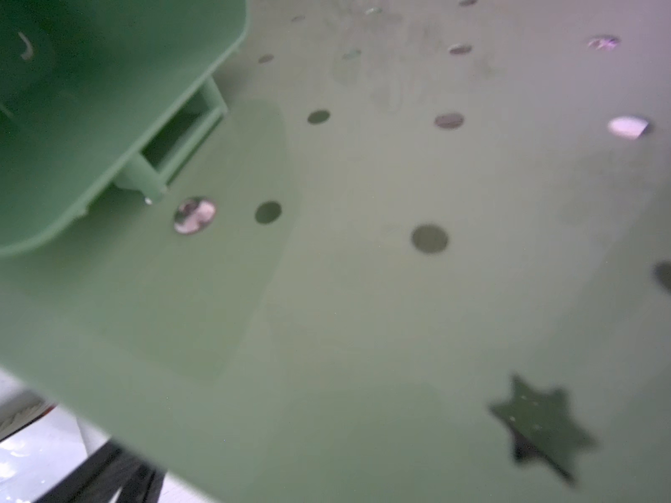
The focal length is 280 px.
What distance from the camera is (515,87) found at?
7.8cm

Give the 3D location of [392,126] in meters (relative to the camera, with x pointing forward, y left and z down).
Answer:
(0.077, -0.015, -0.031)

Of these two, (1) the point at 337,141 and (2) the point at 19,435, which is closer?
(1) the point at 337,141

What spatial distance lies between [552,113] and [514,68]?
1.9cm

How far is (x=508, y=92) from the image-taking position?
78mm

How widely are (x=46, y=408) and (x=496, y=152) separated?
0.683ft

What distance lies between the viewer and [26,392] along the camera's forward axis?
125mm

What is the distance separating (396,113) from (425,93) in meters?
0.011

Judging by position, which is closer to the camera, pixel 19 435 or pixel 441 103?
pixel 441 103

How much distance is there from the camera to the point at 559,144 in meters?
0.068

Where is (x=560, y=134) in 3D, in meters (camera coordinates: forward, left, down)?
(0.069, -0.052, -0.025)

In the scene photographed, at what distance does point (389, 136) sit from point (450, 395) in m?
0.057

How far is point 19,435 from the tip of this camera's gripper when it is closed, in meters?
0.138

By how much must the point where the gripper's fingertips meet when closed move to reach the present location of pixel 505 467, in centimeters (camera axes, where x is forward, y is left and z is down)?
(-5.1, -3.3, -2.0)

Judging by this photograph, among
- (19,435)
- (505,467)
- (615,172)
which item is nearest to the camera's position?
(505,467)

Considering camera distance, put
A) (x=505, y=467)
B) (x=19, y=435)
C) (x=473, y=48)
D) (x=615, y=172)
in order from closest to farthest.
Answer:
(x=505, y=467), (x=615, y=172), (x=473, y=48), (x=19, y=435)

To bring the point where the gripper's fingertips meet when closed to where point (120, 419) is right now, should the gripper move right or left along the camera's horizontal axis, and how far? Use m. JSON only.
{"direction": "left", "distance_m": 0.034}

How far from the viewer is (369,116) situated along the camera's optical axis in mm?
80

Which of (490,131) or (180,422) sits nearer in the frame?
(180,422)

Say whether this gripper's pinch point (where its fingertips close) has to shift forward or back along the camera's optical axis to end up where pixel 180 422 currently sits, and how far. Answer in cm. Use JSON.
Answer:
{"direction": "back", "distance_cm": 4.3}

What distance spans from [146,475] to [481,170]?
115mm

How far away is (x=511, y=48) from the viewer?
8.6 cm

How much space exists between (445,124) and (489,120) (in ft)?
0.034

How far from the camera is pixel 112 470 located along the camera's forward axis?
0.205ft

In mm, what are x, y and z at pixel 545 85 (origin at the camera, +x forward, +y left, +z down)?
(77, -54, -40)

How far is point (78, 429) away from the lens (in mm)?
139

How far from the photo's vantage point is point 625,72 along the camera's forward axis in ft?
0.247
